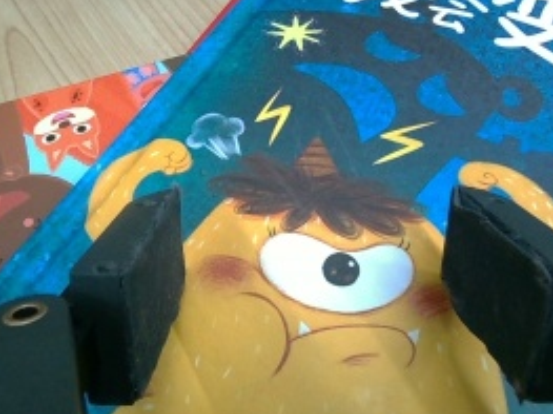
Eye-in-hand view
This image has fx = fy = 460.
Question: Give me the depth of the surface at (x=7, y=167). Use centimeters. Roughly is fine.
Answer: 13

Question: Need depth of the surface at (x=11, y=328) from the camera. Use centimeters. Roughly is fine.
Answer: 6

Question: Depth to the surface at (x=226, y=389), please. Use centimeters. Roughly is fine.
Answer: 10

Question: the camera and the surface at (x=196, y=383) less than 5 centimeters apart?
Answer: no

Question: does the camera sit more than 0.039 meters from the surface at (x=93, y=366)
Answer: yes

